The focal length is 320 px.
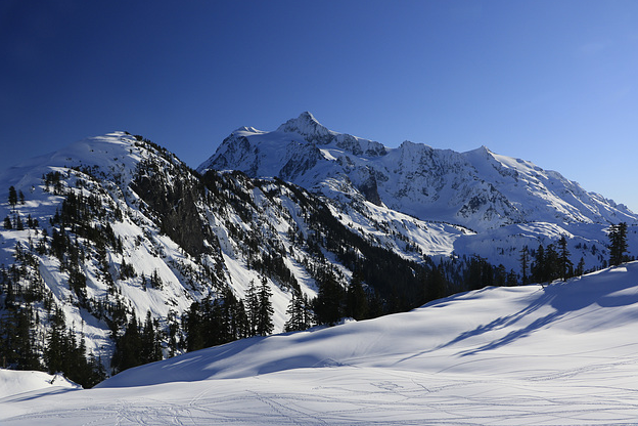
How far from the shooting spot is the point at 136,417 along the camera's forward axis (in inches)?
508

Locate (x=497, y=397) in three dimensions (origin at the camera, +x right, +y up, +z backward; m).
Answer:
(7.03, -7.29, -12.50)

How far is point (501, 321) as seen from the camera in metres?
36.1

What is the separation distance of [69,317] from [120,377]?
38.8 metres

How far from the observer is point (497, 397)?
41.0 feet

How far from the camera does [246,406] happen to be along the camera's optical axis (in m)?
13.5

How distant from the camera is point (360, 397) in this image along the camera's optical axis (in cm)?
1421

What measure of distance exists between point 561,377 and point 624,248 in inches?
2610

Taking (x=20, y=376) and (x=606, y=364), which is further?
(x=20, y=376)

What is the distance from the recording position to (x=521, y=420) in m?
9.99

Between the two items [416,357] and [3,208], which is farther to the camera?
[3,208]

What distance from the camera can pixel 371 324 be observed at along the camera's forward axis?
36299mm

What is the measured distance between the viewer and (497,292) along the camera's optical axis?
5173 centimetres

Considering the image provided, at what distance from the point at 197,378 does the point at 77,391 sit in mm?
10479

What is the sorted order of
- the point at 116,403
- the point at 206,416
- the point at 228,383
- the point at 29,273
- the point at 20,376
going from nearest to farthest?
the point at 206,416 → the point at 116,403 → the point at 228,383 → the point at 20,376 → the point at 29,273

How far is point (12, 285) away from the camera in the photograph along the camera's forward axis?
56547mm

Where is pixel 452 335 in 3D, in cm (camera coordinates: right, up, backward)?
(1359, -1249, -3229)

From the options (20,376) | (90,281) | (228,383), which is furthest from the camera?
(90,281)

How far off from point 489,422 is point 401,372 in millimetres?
11401

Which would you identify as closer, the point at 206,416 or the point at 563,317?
the point at 206,416

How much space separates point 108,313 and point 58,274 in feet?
41.6

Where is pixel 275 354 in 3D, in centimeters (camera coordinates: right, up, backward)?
(-438, -1430, -3179)

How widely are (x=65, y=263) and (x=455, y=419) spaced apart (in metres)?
82.6
